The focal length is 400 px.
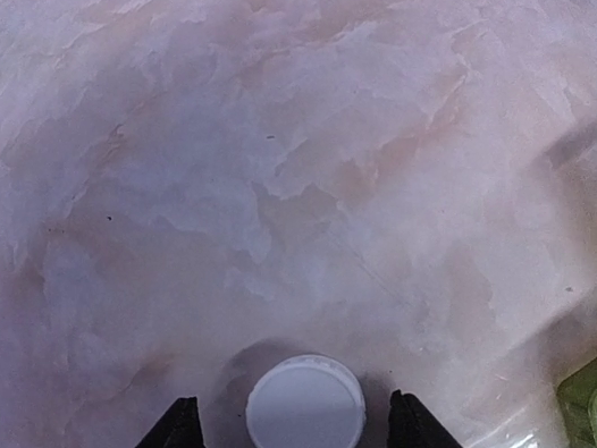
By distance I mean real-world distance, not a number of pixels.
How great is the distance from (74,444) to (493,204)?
152 millimetres

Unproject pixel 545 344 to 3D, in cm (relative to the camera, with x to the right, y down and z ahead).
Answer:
(7.1, 3.5, 9.7)

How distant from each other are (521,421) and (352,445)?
51 millimetres

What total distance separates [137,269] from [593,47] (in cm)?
18.2

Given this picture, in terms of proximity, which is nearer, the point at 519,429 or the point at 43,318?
the point at 519,429

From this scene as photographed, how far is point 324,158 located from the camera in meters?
0.116

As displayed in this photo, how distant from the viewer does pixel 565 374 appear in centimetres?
9.4

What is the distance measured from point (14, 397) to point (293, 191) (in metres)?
0.124

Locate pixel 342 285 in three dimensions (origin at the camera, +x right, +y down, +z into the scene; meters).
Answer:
(0.012, 0.017, 0.107)

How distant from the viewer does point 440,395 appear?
0.320 feet

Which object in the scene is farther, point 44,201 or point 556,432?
point 44,201

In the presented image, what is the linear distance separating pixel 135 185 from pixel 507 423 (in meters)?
0.134

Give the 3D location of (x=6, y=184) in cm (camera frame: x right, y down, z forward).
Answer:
(-11.6, -1.5, 12.9)

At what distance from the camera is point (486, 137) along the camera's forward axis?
0.112 m

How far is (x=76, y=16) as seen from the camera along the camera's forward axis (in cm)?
14.5

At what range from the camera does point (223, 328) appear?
0.108m

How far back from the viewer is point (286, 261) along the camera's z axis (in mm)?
111

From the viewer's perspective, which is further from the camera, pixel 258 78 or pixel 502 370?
pixel 258 78

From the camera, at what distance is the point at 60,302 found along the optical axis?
0.379ft

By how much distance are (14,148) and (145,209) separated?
7.4 cm

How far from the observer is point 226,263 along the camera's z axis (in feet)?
0.368
